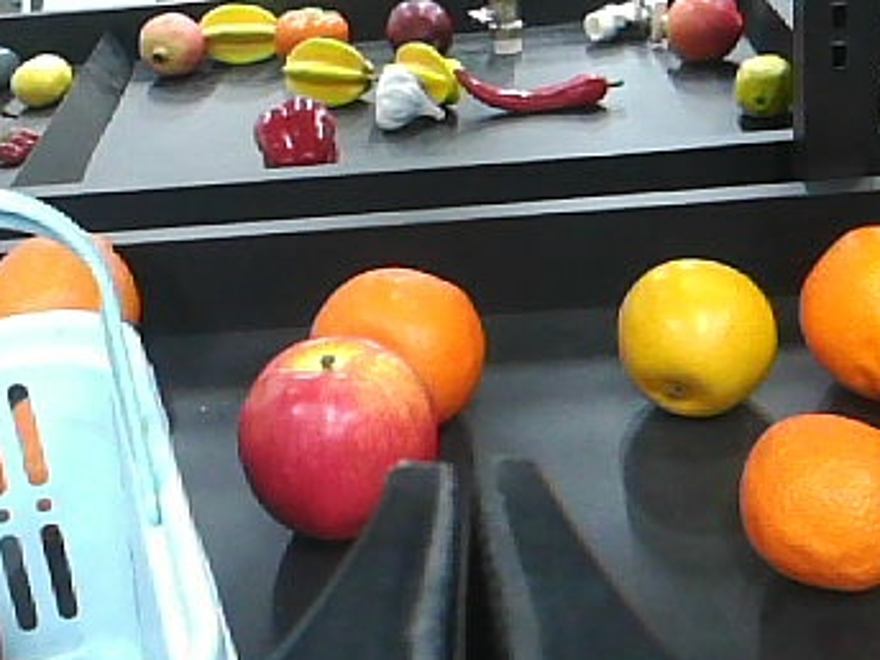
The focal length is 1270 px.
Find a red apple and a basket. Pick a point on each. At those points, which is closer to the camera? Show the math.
Red apple: pixel (338, 408), depth ≈ 58.5 cm
Basket: pixel (83, 558), depth ≈ 53.1 cm
Comparison: 53.1 < 58.5
Closer: basket
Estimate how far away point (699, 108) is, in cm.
122.3
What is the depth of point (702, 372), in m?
0.656
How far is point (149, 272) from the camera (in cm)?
84.3
